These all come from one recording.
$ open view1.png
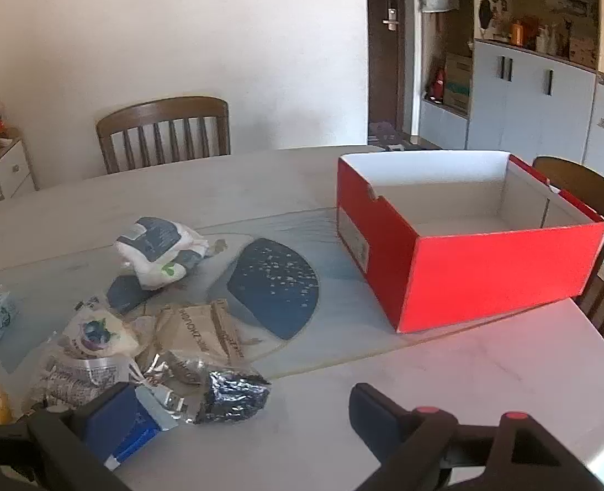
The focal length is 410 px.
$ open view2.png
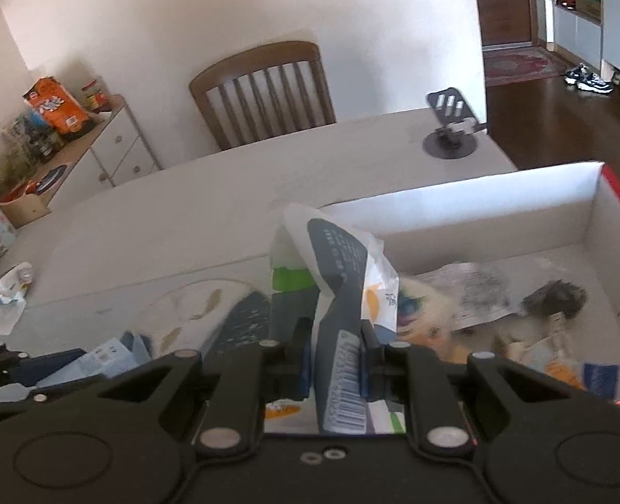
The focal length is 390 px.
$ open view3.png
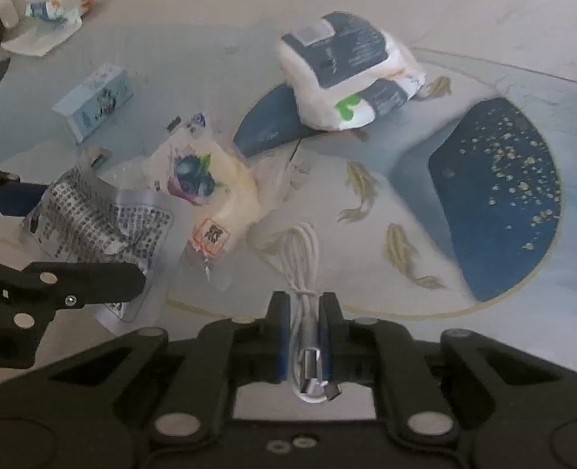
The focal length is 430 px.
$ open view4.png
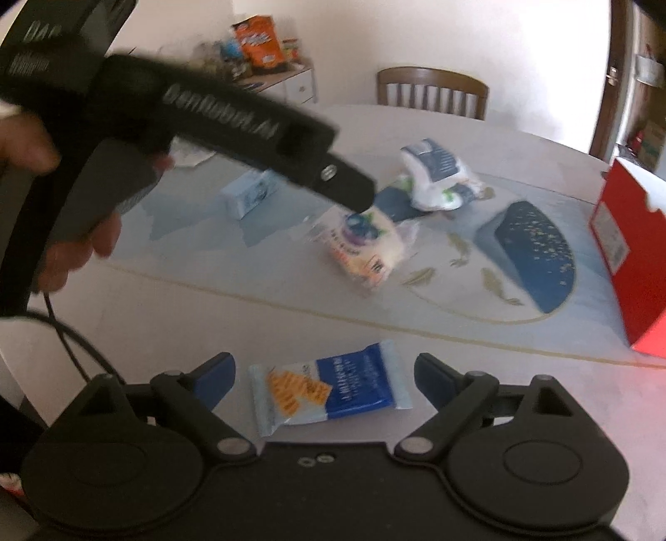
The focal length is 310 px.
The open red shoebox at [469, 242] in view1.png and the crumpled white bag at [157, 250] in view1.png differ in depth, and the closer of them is the open red shoebox.
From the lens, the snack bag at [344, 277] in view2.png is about 132 mm away.
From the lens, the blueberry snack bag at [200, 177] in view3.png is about 237 mm away.
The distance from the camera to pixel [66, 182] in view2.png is 914 mm.
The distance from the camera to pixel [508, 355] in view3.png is 76 mm.
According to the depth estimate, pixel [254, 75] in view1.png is 1376 mm from the camera.
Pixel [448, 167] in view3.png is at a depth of 281 mm.
